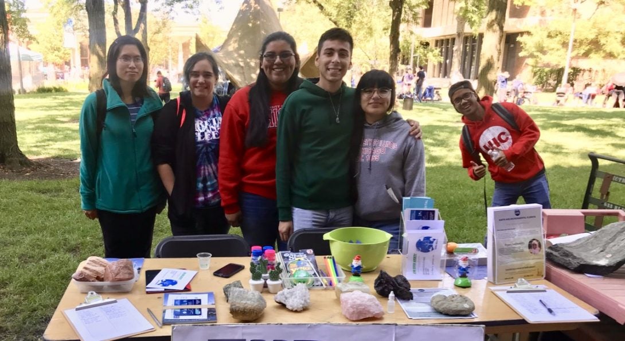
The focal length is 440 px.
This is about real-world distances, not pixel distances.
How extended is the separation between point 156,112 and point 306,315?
64.9 inches

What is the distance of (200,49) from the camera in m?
7.94

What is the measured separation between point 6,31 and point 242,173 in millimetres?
6149

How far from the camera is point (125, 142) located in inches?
99.2

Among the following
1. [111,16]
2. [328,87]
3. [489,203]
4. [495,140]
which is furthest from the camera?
[111,16]

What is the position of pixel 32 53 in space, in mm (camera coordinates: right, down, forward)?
(-18888, -7926, 29922)

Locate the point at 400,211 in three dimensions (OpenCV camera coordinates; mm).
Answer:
(473, 222, 2383)

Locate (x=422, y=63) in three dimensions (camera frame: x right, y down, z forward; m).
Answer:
(8.17, -7.93, 33.00)

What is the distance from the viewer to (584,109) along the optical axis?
56.1 ft

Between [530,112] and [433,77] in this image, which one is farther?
[433,77]

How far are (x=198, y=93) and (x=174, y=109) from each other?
0.55ft

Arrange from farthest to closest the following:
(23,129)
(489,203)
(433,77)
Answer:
1. (433,77)
2. (23,129)
3. (489,203)

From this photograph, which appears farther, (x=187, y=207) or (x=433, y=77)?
(x=433, y=77)

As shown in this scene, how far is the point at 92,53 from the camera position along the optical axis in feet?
33.2

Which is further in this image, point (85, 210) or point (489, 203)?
point (489, 203)

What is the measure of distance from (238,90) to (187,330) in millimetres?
1544

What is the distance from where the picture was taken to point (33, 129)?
10789 mm

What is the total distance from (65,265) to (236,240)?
7.42 ft

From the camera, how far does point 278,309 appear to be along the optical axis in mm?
1677

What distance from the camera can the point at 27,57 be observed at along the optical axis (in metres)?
28.6

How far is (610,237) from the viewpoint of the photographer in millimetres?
2094

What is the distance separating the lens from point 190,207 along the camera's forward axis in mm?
2609

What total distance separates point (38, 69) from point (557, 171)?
3501 centimetres
